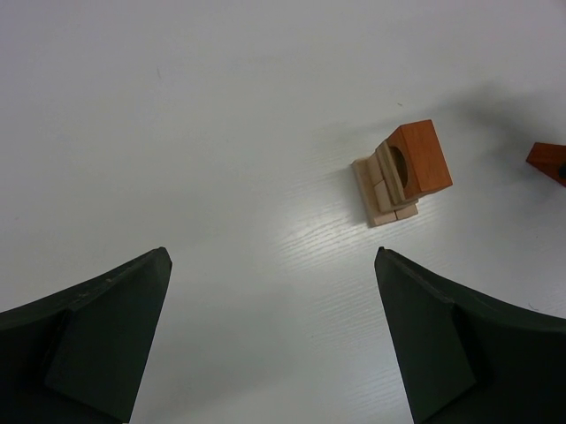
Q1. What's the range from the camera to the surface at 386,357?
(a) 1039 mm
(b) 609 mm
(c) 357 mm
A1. (c)

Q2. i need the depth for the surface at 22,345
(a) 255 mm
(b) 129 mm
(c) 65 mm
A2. (c)

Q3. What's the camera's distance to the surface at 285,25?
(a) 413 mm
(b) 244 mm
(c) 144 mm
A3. (a)

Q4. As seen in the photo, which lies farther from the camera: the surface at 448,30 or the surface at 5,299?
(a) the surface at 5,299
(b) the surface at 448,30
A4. (b)

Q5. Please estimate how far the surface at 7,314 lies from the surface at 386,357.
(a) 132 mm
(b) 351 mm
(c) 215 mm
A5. (b)

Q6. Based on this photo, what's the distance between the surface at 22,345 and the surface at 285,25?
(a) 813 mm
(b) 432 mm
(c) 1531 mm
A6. (b)

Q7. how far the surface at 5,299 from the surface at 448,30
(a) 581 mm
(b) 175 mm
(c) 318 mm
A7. (a)

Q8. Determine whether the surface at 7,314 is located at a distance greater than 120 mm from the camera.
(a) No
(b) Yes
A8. (a)

